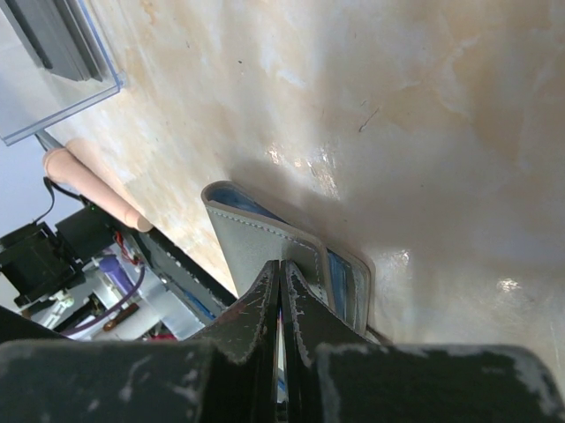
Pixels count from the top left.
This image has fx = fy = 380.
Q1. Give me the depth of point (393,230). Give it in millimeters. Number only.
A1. 109

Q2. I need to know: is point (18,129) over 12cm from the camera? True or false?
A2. True.

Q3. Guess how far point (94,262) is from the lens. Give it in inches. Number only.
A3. 21.1

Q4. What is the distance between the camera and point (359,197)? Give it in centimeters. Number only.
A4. 11.2

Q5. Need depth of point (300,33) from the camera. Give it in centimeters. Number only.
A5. 9.3

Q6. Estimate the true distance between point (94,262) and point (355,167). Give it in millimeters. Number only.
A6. 521

